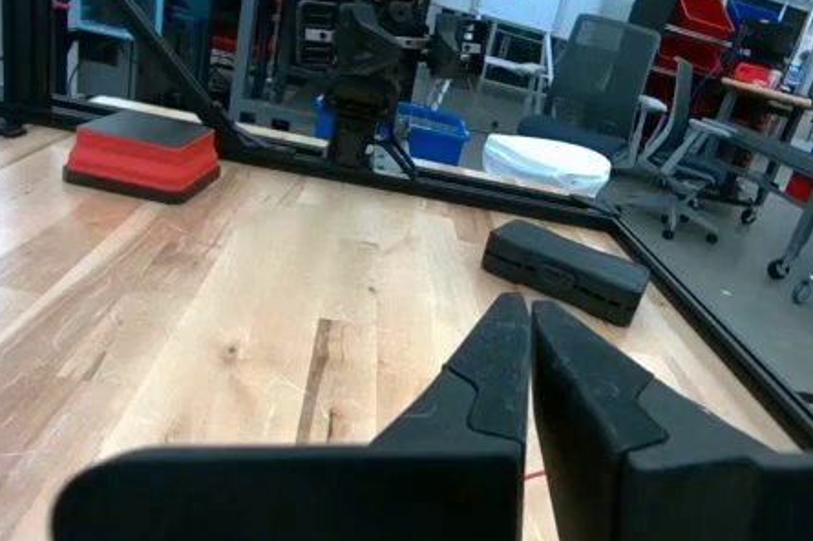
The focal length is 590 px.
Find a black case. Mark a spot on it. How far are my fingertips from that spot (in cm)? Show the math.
Where the fingertips would meet: pixel (531, 322), depth ~ 10.9 cm
Black case: pixel (538, 260), depth ~ 57.3 cm
Ahead = object depth - fingertip depth = 57.3 - 10.9 = 46.4 cm
Right of the fingertips ~ 5.1 cm
Down from the fingertips ~ 2.0 cm
Straight-line distance = sqrt(ahead**2 + right**2 + down**2) = sqrt(46.4**2 + 5.1**2 + 2.0**2) = 46.7 cm
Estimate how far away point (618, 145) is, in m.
2.994
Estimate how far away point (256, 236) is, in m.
0.543
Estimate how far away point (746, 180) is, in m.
3.938
